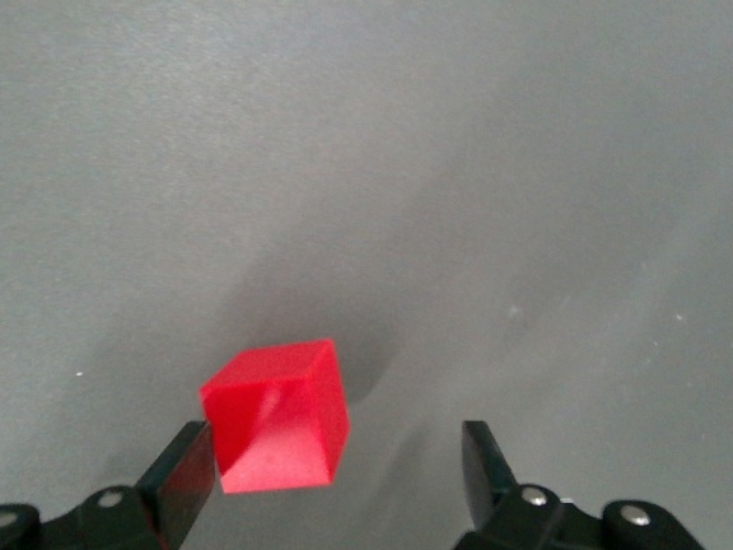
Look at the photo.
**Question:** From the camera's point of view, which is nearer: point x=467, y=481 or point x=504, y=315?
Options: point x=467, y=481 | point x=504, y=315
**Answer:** point x=467, y=481

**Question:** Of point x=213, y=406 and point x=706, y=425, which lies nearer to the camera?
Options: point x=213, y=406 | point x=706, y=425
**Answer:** point x=213, y=406

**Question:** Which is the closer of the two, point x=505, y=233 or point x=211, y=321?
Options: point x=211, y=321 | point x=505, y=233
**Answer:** point x=211, y=321

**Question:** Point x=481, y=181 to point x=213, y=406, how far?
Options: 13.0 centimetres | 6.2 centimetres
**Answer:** 13.0 centimetres

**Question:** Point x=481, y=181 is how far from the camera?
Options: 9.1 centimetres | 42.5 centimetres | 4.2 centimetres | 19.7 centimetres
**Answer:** 19.7 centimetres

